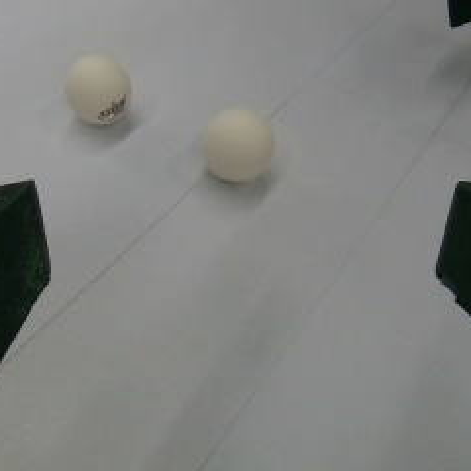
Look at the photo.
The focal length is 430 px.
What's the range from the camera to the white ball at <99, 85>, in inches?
Maybe 9.6 in.

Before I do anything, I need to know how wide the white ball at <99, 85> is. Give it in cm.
3.7 cm, roughly.

